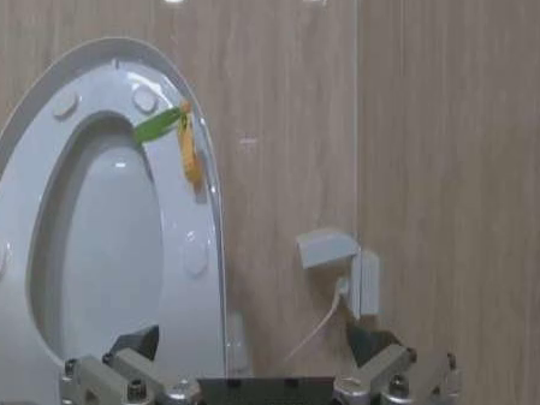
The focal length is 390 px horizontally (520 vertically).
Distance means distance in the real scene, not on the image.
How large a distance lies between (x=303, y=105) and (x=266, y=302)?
12.96 inches

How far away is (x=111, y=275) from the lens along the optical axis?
1.951ft

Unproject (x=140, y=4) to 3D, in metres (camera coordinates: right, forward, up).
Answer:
(-0.290, 0.855, 0.331)

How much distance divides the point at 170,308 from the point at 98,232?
0.171m

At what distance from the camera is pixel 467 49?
478 mm

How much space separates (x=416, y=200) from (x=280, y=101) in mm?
354

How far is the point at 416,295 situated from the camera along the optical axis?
61.6cm

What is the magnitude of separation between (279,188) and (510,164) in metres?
0.494

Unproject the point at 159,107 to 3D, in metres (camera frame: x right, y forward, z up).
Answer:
(-0.177, 0.612, 0.113)

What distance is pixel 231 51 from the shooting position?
2.808ft

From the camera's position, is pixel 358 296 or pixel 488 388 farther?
pixel 358 296

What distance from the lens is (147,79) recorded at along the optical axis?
62.5 cm

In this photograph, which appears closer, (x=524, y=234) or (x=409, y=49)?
(x=524, y=234)

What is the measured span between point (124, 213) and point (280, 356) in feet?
1.378

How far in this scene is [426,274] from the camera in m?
0.585

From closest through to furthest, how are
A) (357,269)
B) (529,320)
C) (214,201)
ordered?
(529,320) → (214,201) → (357,269)

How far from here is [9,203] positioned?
549 millimetres

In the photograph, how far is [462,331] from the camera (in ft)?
1.602

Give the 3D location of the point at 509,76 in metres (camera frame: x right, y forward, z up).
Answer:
(0.234, 0.404, 0.093)

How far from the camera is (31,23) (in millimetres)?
847

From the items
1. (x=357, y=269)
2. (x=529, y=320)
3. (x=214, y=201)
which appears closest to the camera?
(x=529, y=320)

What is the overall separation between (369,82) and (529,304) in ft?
1.660
